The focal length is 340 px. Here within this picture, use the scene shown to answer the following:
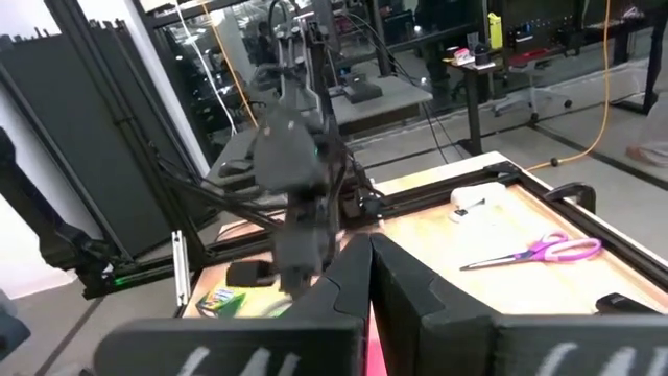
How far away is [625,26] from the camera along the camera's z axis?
6.872 feet

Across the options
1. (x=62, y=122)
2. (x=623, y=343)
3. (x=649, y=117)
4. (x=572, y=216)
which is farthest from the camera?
(x=62, y=122)

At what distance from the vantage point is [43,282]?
265.5 cm

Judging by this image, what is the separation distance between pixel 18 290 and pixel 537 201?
3.619 m

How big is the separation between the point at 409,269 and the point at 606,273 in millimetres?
542

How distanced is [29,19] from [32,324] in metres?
2.301

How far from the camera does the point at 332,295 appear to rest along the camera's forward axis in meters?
0.065

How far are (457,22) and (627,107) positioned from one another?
171.8 cm

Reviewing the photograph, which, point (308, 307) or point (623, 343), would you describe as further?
point (308, 307)

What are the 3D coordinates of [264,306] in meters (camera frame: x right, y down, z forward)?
(-0.134, 0.208, 0.592)

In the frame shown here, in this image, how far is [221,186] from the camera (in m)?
1.034

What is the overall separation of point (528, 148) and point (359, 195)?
254.3 centimetres

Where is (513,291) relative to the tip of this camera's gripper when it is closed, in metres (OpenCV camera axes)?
(0.240, 0.132, 0.377)

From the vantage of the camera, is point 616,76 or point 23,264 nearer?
point 23,264

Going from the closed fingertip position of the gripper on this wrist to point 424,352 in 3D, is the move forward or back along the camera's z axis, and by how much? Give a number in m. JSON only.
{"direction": "back", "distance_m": 0.053}

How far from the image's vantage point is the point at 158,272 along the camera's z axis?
30.28 inches

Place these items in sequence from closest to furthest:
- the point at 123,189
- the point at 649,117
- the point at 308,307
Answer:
the point at 308,307 < the point at 649,117 < the point at 123,189

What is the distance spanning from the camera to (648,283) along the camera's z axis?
1.436ft

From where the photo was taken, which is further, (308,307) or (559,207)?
(559,207)

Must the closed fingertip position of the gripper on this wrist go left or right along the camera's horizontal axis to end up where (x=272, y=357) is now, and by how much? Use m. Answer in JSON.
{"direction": "left", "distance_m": 0.018}

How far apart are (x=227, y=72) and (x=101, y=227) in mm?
1913

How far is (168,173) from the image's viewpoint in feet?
2.158

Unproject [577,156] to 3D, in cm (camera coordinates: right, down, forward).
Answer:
(173.6, -23.7, 244.0)

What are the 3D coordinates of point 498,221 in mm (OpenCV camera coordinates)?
(299, 63, 635)

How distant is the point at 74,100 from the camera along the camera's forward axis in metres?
2.558

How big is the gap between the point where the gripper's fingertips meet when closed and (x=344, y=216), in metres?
0.626

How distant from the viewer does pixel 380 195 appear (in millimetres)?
788
